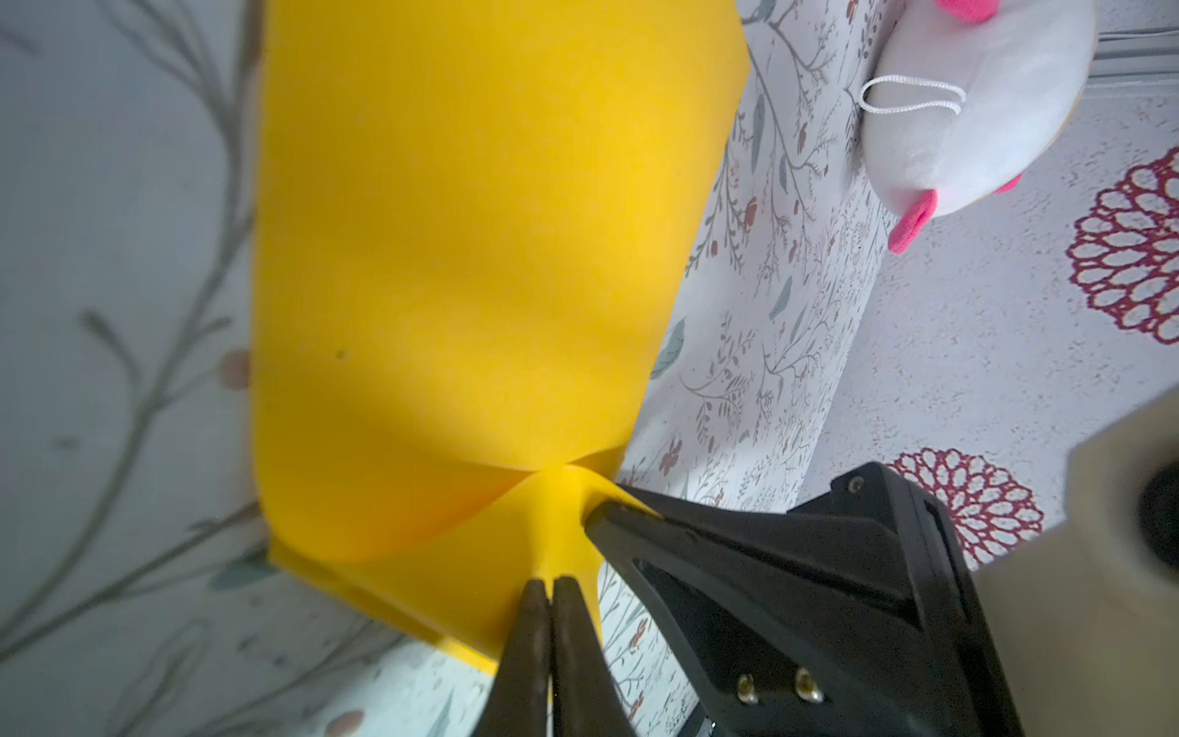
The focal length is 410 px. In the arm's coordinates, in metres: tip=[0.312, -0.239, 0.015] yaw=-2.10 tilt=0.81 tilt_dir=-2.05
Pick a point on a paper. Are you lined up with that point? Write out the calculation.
Paper: pixel (478, 255)
Going straight down, the gripper lands at: (507, 564)
Gap right in the picture ≈ -0.004 m
Gap up in the picture ≈ 0.072 m
Picture right, in the arm's axes = (cos(yaw), sin(yaw)) = (cos(-2.10), sin(-2.10)) = (-0.505, -0.863)
Picture up, in the arm's axes = (-sin(yaw), cos(yaw)) = (0.863, -0.505)
Move = gap right × picture right + gap up × picture up = -0.004 × (-0.505, -0.863) + 0.072 × (0.863, -0.505) = (0.064, -0.033) m
Goal = tip + move = (0.312, -0.239) + (0.064, -0.033) = (0.376, -0.272) m
Length of the move = √(0.064² + (-0.033)²) = 0.072 m
Lined up (within 0.02 m)? 0.072 ≥ 0.02, so no
